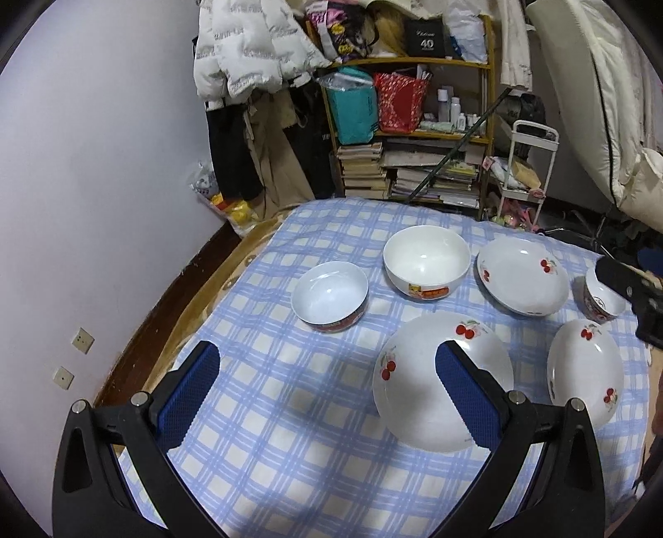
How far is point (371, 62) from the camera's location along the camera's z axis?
0.719 m

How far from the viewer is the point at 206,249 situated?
120.4cm

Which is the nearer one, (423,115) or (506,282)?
(506,282)

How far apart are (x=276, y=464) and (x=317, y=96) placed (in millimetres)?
1276

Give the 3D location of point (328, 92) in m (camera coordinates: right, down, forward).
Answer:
(0.003, -0.690, 0.828)

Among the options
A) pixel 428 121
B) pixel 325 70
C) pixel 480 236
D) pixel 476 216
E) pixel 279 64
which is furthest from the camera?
pixel 476 216

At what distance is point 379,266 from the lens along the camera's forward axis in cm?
43.2

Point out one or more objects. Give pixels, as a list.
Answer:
- small bowl (601,300)

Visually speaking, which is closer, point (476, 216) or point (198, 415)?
point (198, 415)

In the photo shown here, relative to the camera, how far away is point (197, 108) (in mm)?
906

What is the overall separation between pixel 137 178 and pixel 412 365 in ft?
3.691

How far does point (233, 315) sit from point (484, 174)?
1094 millimetres

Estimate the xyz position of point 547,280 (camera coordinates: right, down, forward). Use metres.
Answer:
(0.399, 0.020, 0.336)

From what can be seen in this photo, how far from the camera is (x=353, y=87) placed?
0.767 metres

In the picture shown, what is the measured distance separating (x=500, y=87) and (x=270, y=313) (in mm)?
1058

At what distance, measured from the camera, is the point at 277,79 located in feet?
1.994

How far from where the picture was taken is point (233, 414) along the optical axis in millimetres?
293

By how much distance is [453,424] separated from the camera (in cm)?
24.0
